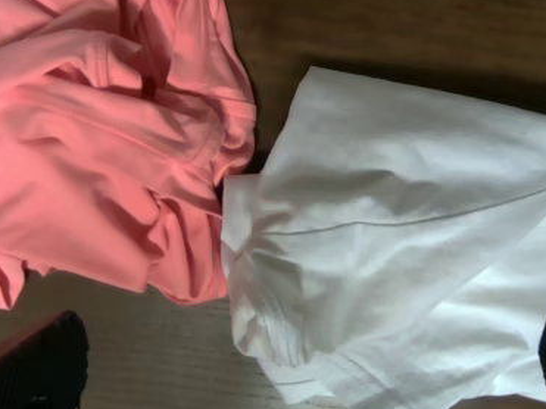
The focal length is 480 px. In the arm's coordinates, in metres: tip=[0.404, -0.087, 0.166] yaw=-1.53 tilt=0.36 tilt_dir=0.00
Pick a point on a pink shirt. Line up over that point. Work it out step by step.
Pink shirt: pixel (43, 108)
Spot straight below the gripper: (296, 209)
Gap right in the image: about -0.112 m
Gap up in the image: about 0.044 m
Image right, in the arm's axes = (cos(yaw), sin(yaw)) = (cos(-1.53), sin(-1.53)) = (0.041, -0.999)
Image up, in the arm's axes = (-sin(yaw), cos(yaw)) = (0.999, 0.041)
Move = gap right * image right + gap up * image up = -0.112 * (0.041, -0.999) + 0.044 * (0.999, 0.041) = (0.039, 0.114) m
Target = tip + move = (0.404, -0.087) + (0.039, 0.114) = (0.443, 0.027) m
Distance to move = sqrt(0.039^2 + 0.114^2) = 0.120 m
Lined up already (within 0.02 m)? 0.120 >= 0.02, so no
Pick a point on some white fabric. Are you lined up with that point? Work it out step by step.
White fabric: pixel (445, 212)
Spot straight below the gripper: (296, 209)
Gap right in the image: about 0.070 m
Gap up in the image: about -0.002 m
Image right, in the arm's axes = (cos(yaw), sin(yaw)) = (cos(-1.53), sin(-1.53)) = (0.041, -0.999)
Image up, in the arm's axes = (-sin(yaw), cos(yaw)) = (0.999, 0.041)
Move = gap right * image right + gap up * image up = 0.070 * (0.041, -0.999) + (-0.002) * (0.999, 0.041) = (0.001, -0.070) m
Target = tip + move = (0.404, -0.087) + (0.001, -0.070) = (0.405, -0.157) m
Distance to move = sqrt(0.001^2 + (-0.070)^2) = 0.070 m
Lined up (within 0.02 m)? 0.070 >= 0.02, so no
